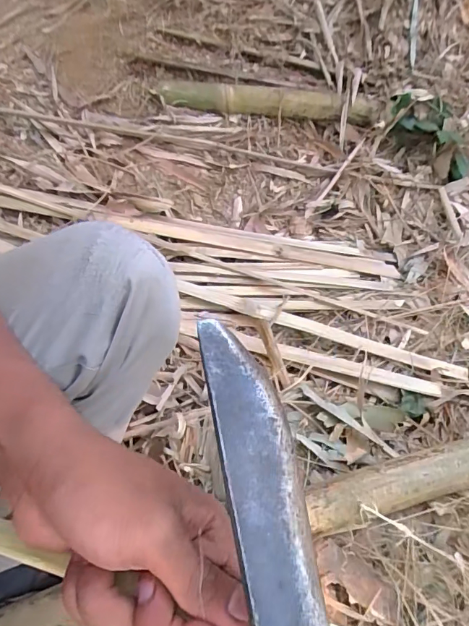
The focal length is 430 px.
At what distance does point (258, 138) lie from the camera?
1047mm

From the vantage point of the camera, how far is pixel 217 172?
98.9 centimetres

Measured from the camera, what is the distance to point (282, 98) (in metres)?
1.03

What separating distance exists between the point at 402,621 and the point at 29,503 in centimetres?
49.7

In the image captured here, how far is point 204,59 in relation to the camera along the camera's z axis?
3.342 ft

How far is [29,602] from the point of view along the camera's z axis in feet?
1.52

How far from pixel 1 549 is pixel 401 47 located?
4.114ft

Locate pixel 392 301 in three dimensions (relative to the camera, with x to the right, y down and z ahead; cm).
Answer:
(32.5, -2.5, 86.5)

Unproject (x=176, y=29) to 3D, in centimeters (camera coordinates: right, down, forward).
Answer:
(-13.1, -66.2, 102.8)

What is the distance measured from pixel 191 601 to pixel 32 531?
0.08 meters

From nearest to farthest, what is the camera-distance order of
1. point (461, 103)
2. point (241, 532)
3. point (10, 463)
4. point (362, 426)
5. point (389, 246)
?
point (241, 532) → point (10, 463) → point (362, 426) → point (389, 246) → point (461, 103)

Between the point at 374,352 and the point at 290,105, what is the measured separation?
635 millimetres

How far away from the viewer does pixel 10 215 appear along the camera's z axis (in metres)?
0.81

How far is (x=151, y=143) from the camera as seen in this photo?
97.0 centimetres

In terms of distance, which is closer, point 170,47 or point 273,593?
point 273,593

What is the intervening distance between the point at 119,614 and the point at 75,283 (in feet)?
0.69

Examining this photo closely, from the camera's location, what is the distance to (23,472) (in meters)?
0.21

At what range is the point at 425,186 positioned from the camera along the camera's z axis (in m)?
1.04

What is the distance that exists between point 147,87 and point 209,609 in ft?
3.51

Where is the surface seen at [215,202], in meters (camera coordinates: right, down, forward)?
(-0.038, -0.244, 0.959)

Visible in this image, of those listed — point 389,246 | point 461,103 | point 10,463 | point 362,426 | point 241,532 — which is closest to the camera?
point 241,532

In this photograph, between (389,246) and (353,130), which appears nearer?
(389,246)

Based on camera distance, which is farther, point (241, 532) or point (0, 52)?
point (0, 52)
